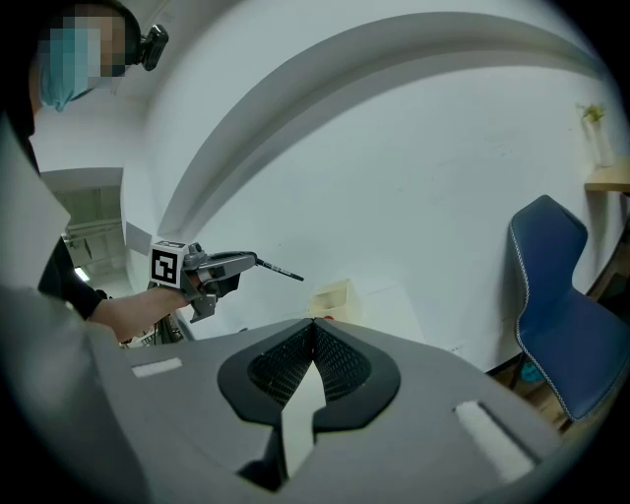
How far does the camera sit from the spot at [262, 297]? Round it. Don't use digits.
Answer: Twenty-five inches
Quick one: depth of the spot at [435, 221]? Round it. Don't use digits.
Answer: Fourteen inches
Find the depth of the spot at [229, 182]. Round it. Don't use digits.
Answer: Twenty-two inches
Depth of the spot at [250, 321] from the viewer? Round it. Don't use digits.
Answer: Twenty-eight inches
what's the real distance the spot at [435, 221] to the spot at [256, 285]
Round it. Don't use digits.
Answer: Twenty-eight inches
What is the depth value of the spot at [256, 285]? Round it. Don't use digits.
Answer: Twenty-five inches
